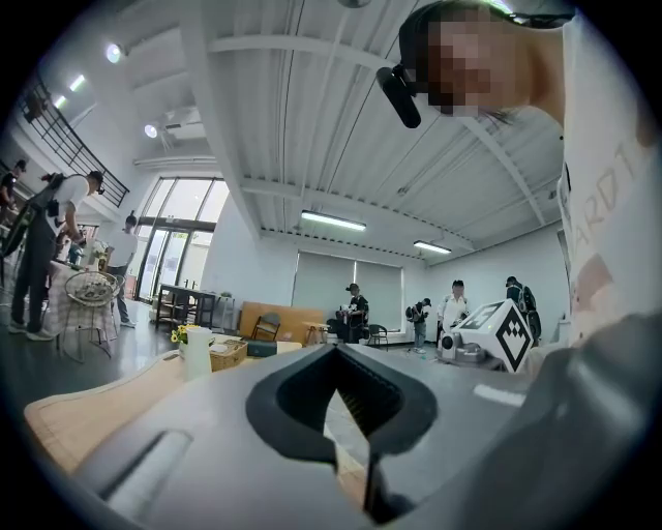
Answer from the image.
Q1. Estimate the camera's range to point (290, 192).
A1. 229.0cm

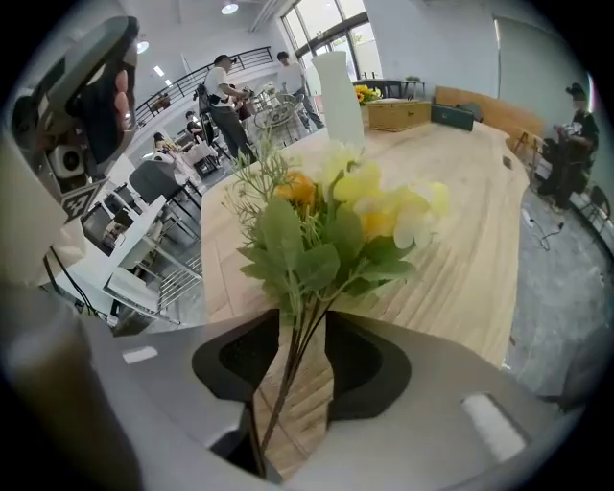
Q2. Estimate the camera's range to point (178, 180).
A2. 107.4cm

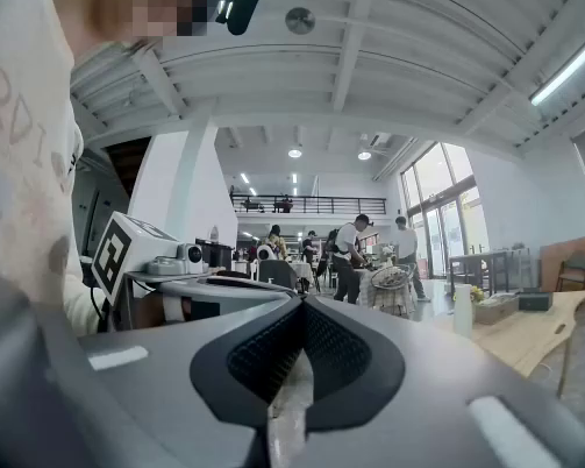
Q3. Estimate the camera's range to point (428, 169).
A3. 490.1cm

